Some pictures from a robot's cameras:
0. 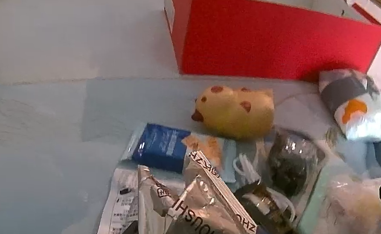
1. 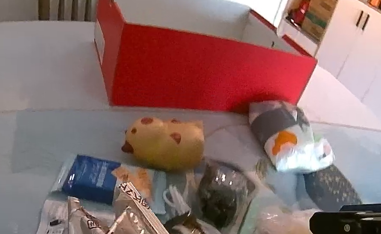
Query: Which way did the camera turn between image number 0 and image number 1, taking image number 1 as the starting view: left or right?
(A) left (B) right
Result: A
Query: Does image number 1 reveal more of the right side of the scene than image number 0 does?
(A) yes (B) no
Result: A
